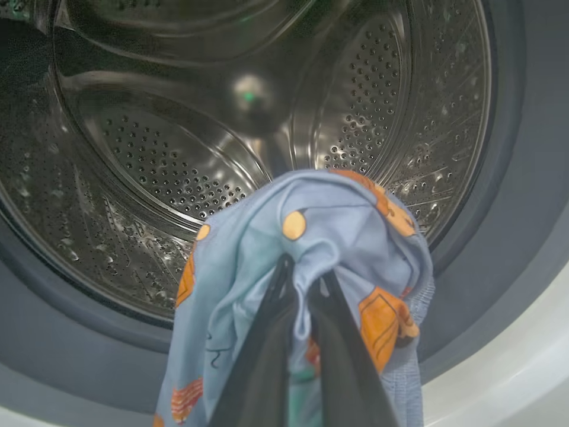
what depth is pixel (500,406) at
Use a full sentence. Pixel (500,406) lies at roughly 20 centimetres from the camera.
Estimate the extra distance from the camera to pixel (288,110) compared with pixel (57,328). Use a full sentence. The distance from the camera to pixel (288,110) minus the distance to pixel (57,328) comes out to 24 centimetres.
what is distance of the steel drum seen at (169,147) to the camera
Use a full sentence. The camera is separated from the steel drum seen at (169,147) by 42 centimetres.
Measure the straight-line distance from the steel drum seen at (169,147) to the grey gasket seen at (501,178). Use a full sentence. The distance from the steel drum seen at (169,147) to the grey gasket seen at (501,178) is 39 centimetres.
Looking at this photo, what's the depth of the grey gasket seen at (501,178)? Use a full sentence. From the viewpoint of this photo, the grey gasket seen at (501,178) is 16 centimetres away.
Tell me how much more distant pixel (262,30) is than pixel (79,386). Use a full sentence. Along the optical axis, pixel (262,30) is offset behind pixel (79,386) by 20 centimetres.
